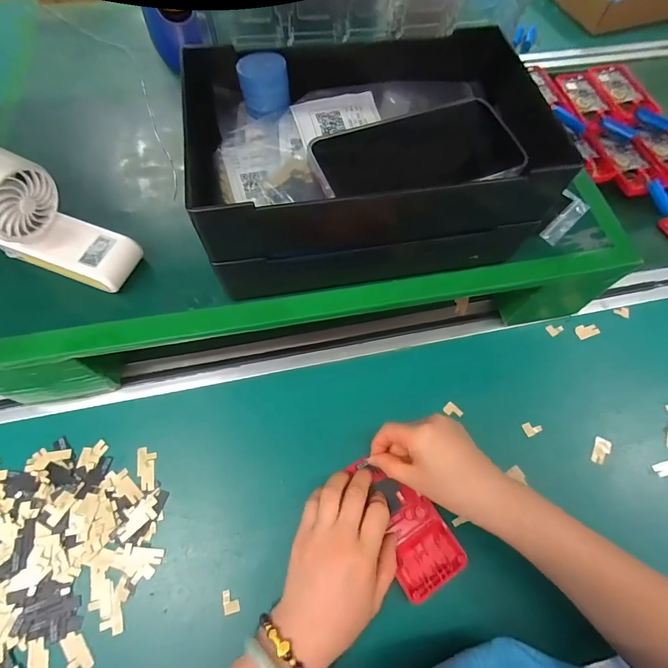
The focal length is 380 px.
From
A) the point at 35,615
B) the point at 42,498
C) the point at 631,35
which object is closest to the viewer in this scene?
the point at 35,615

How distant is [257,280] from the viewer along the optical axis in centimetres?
32.1

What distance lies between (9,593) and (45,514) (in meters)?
0.059

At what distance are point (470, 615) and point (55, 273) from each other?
1.517 feet

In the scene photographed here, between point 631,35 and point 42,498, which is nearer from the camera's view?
point 42,498

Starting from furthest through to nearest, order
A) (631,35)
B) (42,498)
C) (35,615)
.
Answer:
(631,35) > (42,498) > (35,615)

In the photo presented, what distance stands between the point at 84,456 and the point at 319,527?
23.5 centimetres

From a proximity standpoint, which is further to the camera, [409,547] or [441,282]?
[441,282]

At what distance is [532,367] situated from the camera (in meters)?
0.684

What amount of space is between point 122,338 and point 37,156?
0.250 metres

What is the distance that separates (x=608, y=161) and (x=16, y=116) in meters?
0.729

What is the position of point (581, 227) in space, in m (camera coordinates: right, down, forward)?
(0.240, -0.103, 0.370)

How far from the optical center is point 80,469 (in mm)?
360

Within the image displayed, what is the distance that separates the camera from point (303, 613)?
0.284 m

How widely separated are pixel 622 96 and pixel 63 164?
0.785 meters

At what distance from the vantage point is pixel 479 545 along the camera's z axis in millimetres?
355

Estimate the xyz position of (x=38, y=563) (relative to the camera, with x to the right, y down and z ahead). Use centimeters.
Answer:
(-25.0, 19.4, 32.3)

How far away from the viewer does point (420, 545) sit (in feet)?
1.142

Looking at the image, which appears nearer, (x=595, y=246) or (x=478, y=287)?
(x=595, y=246)

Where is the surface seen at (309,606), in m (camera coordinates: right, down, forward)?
(-0.018, 0.204, 0.286)

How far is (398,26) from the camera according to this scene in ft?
0.992

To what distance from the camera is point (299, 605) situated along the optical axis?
28.7cm

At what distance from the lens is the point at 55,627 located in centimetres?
31.0
